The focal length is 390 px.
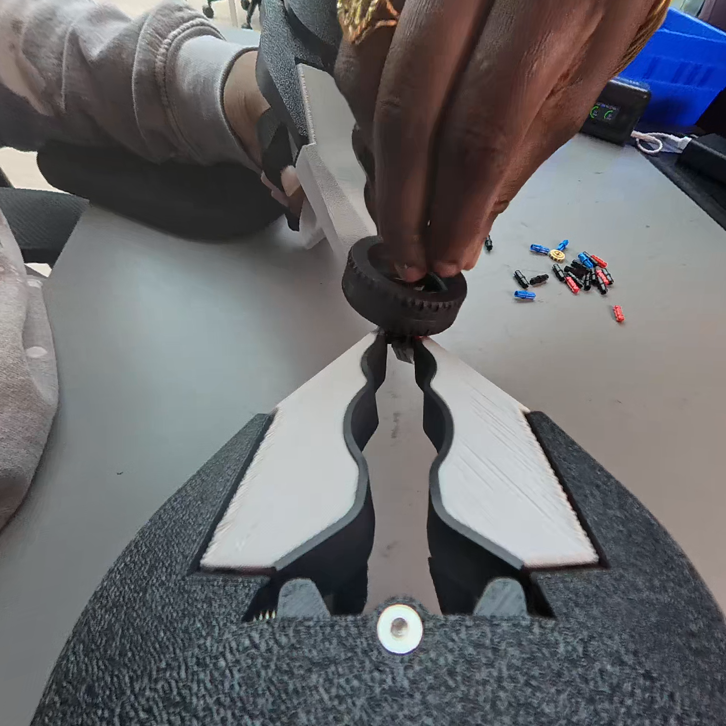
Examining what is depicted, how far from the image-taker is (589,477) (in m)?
0.074

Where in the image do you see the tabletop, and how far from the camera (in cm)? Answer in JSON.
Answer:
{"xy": [189, 363], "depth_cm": 22.5}

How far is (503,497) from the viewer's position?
71 mm

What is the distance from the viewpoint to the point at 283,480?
7.9 centimetres

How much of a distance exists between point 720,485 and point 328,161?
25.9 centimetres

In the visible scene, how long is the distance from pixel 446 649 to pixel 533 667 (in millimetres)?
11

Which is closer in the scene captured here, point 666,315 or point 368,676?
point 368,676

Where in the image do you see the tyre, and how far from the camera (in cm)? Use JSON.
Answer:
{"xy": [405, 295], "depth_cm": 11.9}

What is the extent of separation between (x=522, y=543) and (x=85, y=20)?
1.243ft

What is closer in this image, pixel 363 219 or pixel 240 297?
pixel 363 219

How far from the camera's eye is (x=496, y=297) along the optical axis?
0.281 meters

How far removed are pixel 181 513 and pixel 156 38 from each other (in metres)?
0.307

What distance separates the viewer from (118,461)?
0.618ft

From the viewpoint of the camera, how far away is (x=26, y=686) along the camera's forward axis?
139mm

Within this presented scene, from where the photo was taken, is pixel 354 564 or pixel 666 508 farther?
pixel 666 508

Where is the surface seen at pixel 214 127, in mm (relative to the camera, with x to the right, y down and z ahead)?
(-92, -151, 270)

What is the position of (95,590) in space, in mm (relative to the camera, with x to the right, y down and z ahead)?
(-96, 83, 153)

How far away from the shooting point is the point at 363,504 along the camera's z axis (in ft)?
0.239

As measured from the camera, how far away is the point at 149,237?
0.950ft
